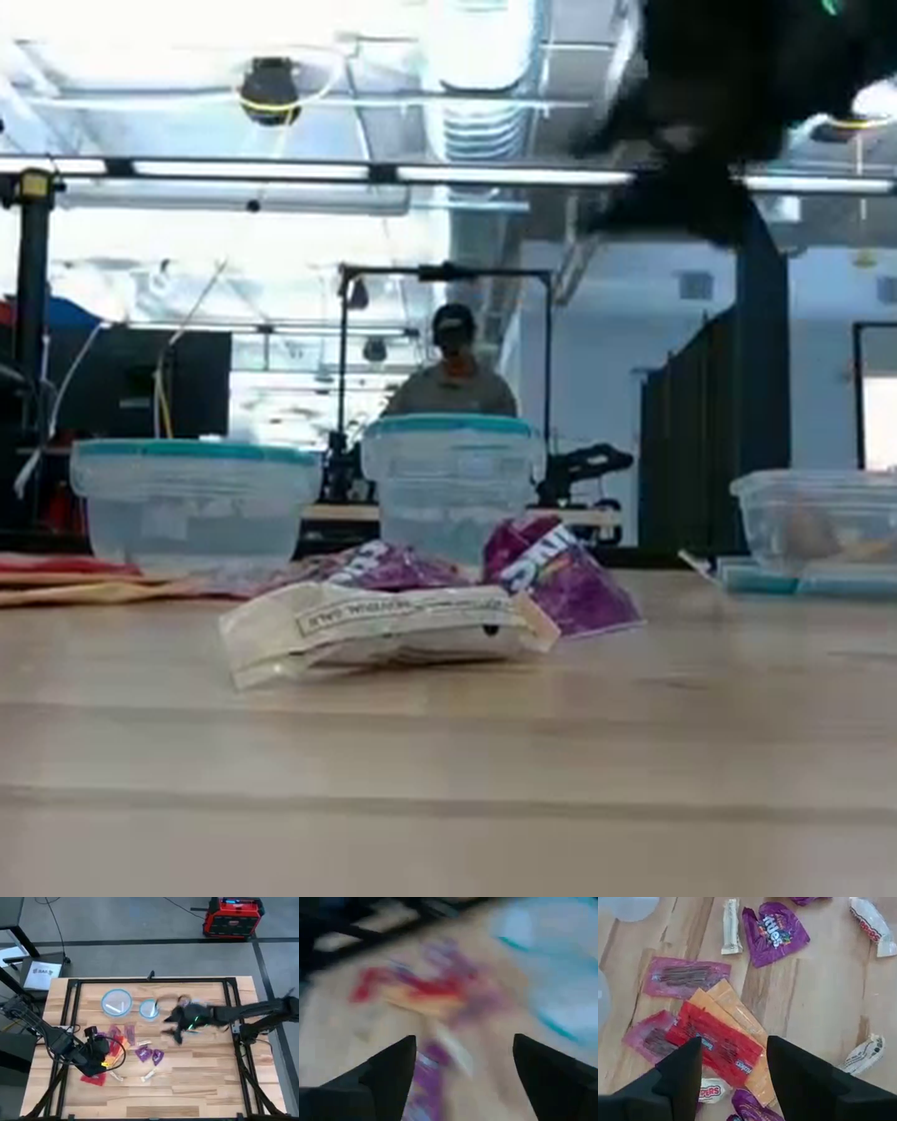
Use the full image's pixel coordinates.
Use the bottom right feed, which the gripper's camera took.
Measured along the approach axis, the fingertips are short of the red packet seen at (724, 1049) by 0.153 meters.
